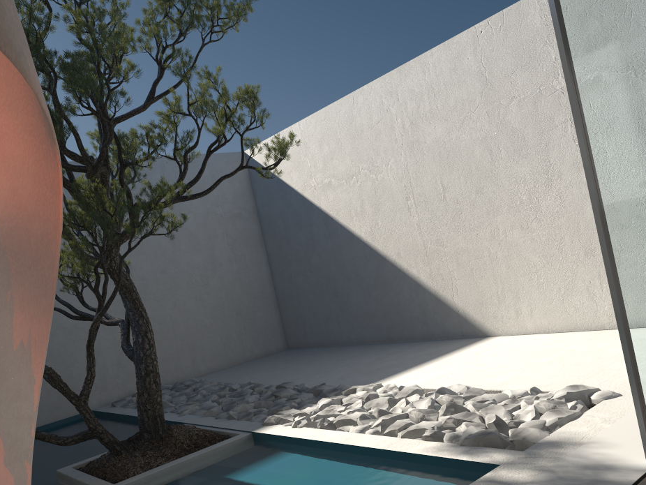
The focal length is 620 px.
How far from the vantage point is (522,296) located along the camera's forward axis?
549 cm

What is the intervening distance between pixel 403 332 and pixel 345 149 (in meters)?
2.12

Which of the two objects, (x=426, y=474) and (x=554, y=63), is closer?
(x=426, y=474)

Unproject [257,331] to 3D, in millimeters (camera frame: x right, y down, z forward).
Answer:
(-864, 1174, 8112)

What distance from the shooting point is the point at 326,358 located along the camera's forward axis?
22.0ft

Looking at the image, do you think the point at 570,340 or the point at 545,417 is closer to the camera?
the point at 545,417

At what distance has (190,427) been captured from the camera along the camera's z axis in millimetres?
4283

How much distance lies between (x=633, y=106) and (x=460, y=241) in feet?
11.1

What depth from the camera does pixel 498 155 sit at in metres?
5.49

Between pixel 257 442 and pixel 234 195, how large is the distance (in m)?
4.77

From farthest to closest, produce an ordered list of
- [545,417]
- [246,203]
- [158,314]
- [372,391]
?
[246,203], [158,314], [372,391], [545,417]

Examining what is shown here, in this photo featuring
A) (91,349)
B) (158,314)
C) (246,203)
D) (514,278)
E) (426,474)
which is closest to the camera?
(426,474)

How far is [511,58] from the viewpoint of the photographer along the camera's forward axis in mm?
5278

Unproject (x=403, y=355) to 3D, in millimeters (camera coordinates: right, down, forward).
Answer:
(763, 1071, 5798)

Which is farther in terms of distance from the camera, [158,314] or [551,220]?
[158,314]

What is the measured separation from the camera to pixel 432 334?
635cm

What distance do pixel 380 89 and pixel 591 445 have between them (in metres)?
4.61

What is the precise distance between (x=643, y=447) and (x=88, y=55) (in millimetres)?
2901

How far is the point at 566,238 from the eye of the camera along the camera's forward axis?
16.7ft

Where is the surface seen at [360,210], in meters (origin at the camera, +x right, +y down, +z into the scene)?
(0.42, -0.35, 6.90)

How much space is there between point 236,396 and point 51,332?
2407 millimetres

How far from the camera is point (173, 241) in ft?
24.9

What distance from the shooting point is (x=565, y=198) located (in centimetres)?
507
